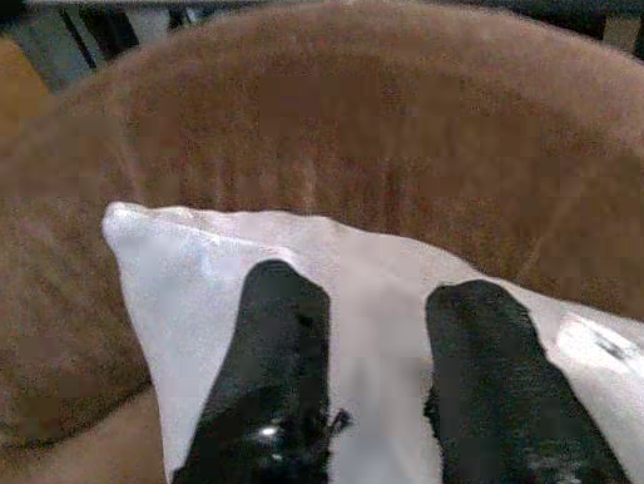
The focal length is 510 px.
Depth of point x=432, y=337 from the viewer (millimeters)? 88 mm.
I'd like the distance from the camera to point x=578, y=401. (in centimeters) 6 cm.
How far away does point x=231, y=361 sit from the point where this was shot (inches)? 3 in.
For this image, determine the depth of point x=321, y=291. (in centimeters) 9 cm.
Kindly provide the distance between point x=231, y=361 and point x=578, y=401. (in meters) 0.05 m.
